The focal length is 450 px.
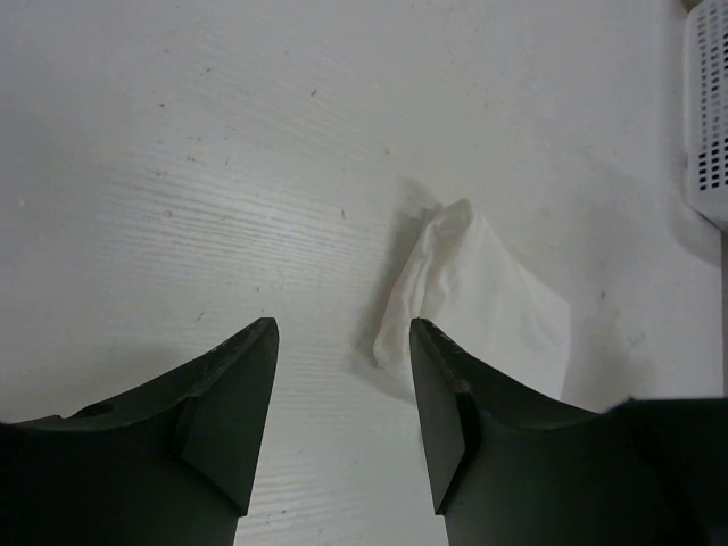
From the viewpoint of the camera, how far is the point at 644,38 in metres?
0.51

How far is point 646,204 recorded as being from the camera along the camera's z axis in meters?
0.49

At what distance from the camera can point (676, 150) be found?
0.55 metres

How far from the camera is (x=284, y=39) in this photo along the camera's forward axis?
0.22 m

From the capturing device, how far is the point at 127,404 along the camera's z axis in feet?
0.26

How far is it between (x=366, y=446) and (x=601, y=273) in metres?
0.30

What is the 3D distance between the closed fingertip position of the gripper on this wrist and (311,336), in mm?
77

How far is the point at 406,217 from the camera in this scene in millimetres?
267

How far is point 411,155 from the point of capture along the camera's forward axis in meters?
0.27

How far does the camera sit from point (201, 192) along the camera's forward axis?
0.638 feet

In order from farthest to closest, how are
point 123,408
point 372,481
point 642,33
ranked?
point 642,33
point 372,481
point 123,408

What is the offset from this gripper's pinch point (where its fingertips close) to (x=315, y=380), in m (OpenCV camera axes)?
(-0.015, 0.035, 0.075)

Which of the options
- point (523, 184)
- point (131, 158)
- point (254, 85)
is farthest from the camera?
point (523, 184)

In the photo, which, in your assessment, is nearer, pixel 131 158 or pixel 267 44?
pixel 131 158

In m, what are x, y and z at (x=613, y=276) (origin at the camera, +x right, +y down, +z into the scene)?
(0.253, -0.002, 0.431)

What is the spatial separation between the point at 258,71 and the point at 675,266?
547 millimetres

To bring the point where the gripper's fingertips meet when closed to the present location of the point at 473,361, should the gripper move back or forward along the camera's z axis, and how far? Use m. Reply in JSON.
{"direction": "back", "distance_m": 0.047}

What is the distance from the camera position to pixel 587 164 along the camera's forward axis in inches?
16.17

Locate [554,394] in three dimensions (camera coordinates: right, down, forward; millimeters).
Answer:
(143, 82, 316)

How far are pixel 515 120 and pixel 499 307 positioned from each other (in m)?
0.16

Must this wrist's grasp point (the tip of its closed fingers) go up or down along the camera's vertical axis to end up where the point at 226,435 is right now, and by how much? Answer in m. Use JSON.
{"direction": "down", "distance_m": 0.018}

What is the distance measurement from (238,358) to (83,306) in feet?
0.31

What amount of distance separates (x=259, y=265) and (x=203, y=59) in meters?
0.10

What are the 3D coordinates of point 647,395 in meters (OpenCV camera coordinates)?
(0.312, 0.124, 0.468)

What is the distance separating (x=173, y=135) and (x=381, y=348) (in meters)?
0.14

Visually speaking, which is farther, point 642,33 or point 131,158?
point 642,33

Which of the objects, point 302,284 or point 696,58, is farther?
point 696,58
